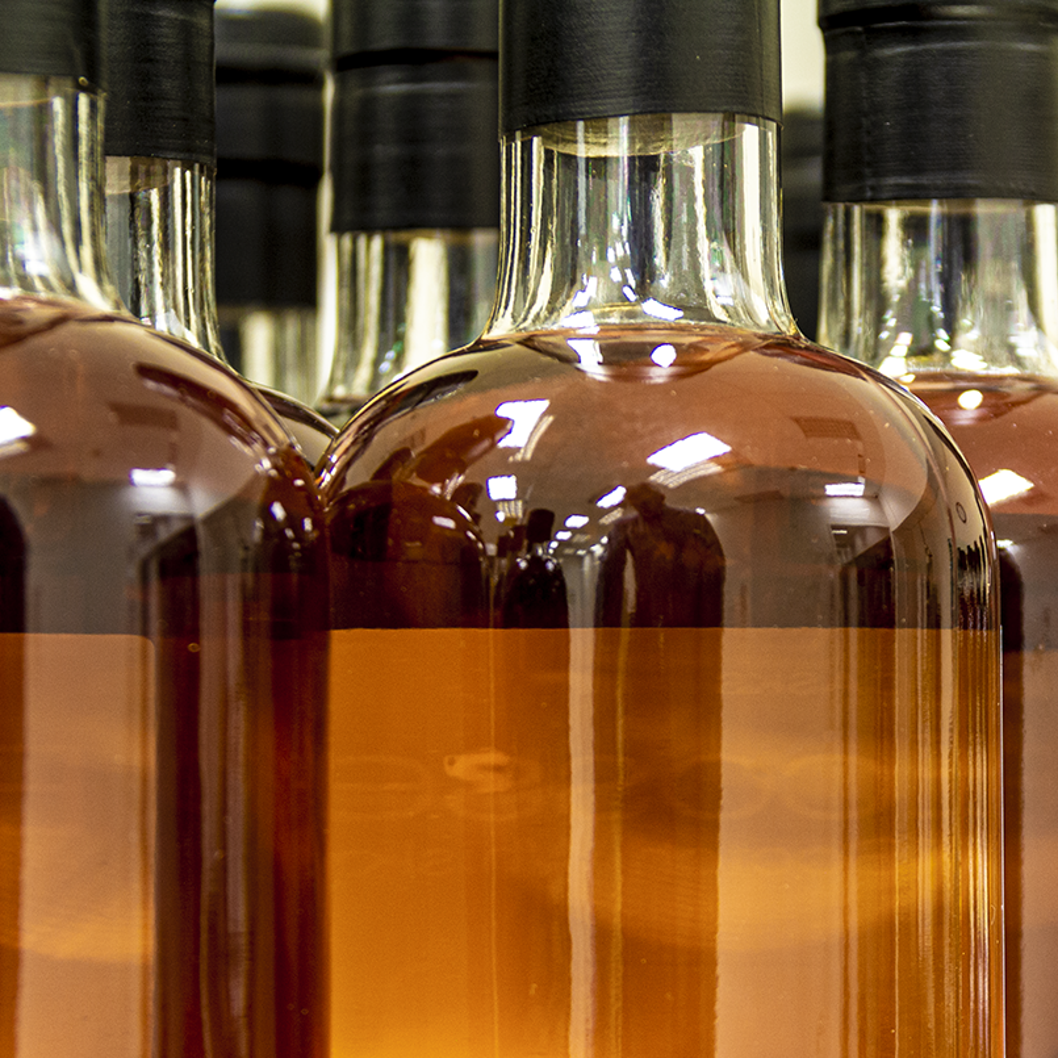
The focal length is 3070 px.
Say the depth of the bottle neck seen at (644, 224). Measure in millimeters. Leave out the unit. 384
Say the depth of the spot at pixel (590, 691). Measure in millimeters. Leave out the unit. 351
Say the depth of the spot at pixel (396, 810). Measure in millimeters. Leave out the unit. 357
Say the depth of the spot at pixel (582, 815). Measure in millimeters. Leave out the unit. 351
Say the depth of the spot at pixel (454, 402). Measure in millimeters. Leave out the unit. 368
